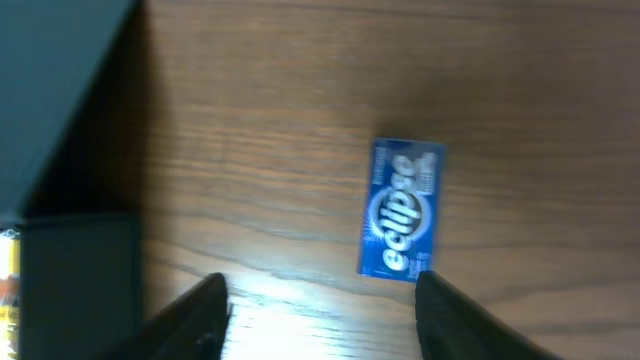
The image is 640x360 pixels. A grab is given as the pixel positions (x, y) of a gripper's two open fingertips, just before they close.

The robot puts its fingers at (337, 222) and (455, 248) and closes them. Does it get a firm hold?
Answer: Yes

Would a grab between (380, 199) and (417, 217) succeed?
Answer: No

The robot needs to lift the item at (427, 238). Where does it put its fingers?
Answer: [[347, 202], [450, 214]]

